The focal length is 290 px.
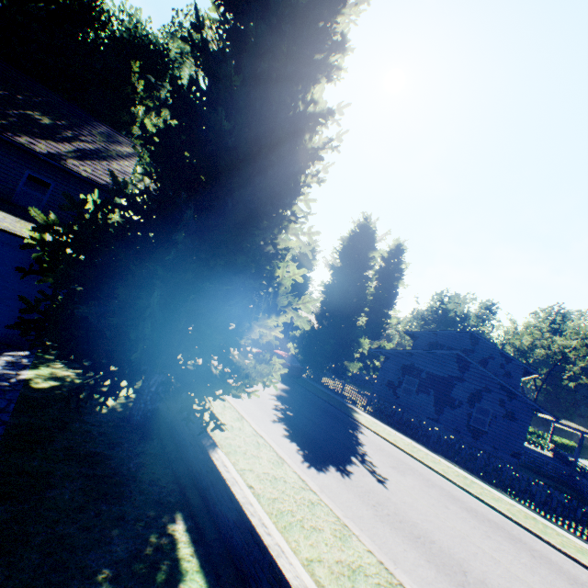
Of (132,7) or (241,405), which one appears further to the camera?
(132,7)

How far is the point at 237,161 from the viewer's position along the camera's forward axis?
7.76 m

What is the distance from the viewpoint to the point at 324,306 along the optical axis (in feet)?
86.3

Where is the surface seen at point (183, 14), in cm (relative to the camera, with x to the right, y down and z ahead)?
(-933, -2357, 2477)

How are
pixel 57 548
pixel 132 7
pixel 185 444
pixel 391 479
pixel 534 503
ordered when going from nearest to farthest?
1. pixel 57 548
2. pixel 185 444
3. pixel 391 479
4. pixel 534 503
5. pixel 132 7

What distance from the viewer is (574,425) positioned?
73.2ft

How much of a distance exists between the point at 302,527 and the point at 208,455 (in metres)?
2.44

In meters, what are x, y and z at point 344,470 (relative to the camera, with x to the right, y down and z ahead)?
(1.67, 5.91, 9.83)

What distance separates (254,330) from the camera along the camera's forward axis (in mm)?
7898

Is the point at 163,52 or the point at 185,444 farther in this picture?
the point at 163,52

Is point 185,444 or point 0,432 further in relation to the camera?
point 185,444

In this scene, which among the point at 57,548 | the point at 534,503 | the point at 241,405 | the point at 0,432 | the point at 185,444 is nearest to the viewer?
the point at 57,548

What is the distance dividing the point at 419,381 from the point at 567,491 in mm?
11764

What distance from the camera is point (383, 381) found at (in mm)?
24578

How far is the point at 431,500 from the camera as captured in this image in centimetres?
1016

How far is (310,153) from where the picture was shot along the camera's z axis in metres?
8.11

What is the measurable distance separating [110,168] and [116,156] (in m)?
1.67

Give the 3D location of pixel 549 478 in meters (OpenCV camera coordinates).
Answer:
(19.94, 14.35, 22.91)

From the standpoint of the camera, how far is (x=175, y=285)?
23.3 feet

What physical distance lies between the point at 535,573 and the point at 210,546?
9.16 m

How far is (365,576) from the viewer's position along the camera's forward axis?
17.6ft

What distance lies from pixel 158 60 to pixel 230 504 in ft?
114

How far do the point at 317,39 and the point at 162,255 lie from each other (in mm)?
7715
